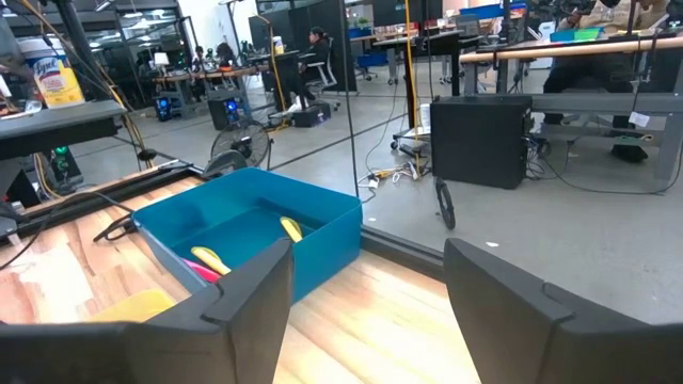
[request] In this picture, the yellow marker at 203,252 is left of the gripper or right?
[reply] Left
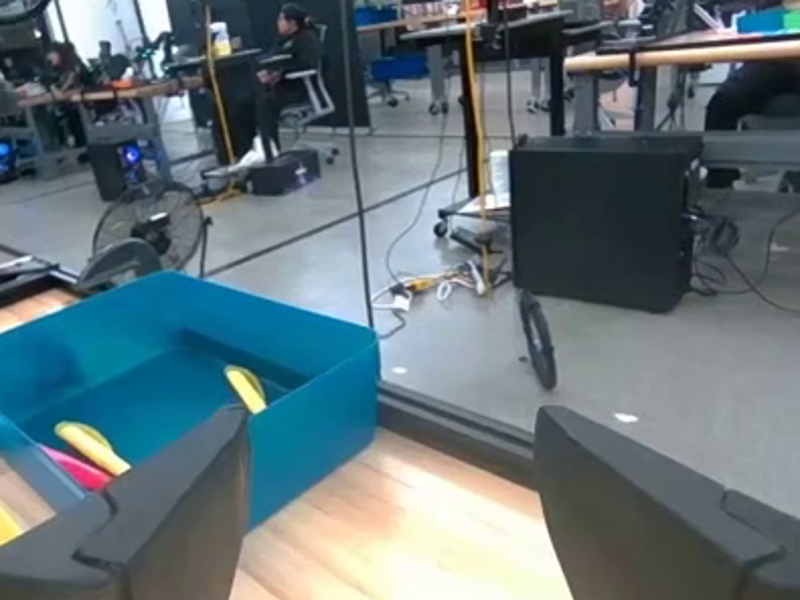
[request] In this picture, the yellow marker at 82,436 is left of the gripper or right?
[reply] Left
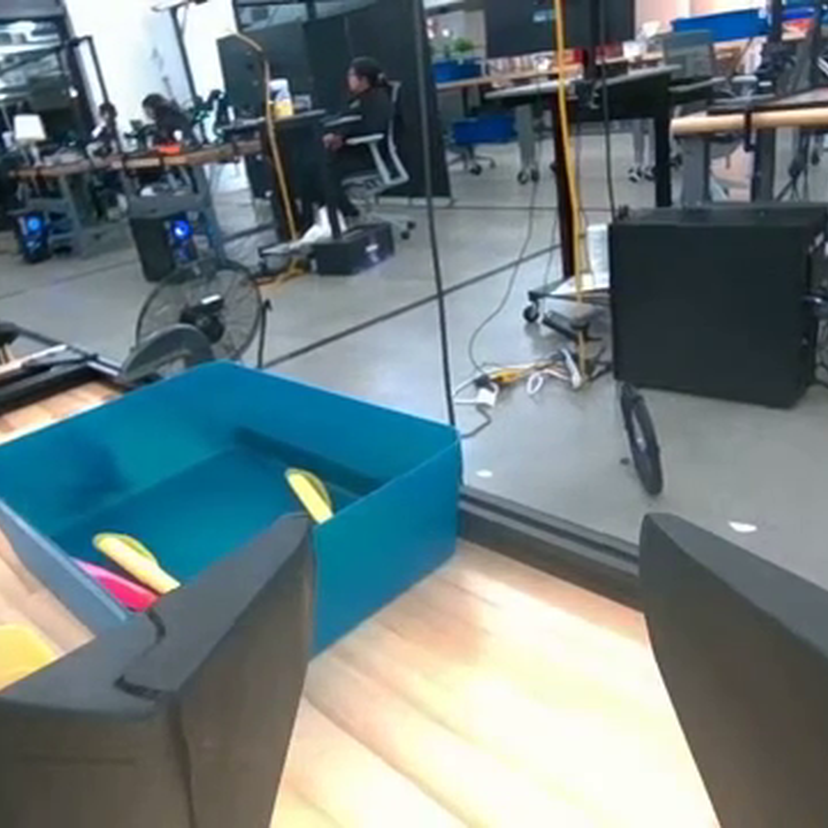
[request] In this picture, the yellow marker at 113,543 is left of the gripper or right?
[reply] Left
